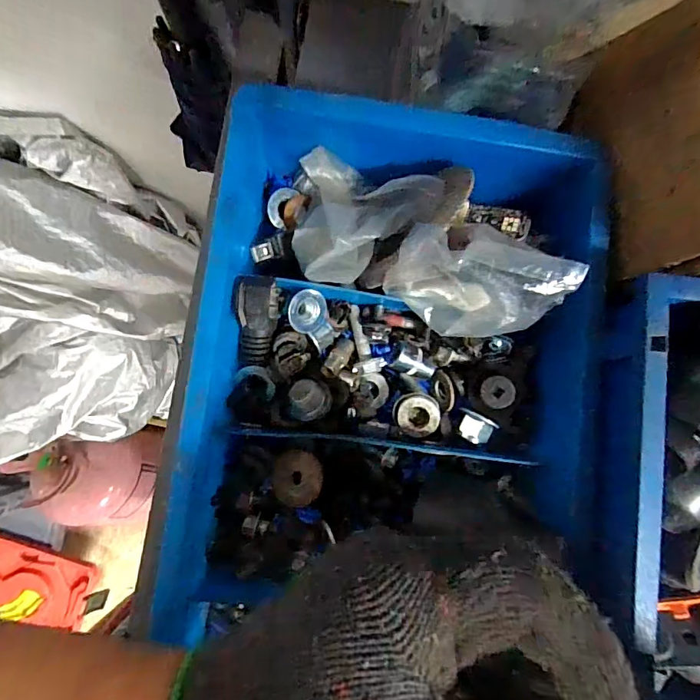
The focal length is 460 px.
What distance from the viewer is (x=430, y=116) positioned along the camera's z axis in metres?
0.264

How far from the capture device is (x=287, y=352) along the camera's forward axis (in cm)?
26.2

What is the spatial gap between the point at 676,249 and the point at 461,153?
125mm

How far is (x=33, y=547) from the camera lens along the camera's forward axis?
1.083m

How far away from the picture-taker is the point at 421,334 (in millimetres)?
274

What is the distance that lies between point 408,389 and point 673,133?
181mm

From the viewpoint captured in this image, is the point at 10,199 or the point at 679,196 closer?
the point at 679,196

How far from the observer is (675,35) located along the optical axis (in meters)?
0.205

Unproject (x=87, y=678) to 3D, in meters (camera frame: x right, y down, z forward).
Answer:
(-0.085, 0.107, 0.149)

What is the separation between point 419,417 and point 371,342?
0.052m

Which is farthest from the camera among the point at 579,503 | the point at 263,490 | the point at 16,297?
the point at 16,297

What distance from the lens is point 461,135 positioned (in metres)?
0.266

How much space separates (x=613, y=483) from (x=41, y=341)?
2.960ft

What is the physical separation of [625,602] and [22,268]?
780mm

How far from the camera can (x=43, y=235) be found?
0.682 m

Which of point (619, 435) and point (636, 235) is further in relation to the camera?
point (636, 235)

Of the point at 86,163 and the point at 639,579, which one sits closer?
the point at 639,579

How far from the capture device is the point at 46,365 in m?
0.830

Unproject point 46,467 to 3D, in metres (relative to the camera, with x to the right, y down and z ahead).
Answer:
(-0.603, 0.234, 0.916)

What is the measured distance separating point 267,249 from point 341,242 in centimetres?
5.3

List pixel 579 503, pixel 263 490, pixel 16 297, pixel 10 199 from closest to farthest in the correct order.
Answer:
pixel 579 503, pixel 263 490, pixel 10 199, pixel 16 297

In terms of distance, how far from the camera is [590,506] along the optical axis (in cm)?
22.1

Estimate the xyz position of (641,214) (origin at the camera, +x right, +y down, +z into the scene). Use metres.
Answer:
(0.146, -0.068, 0.232)
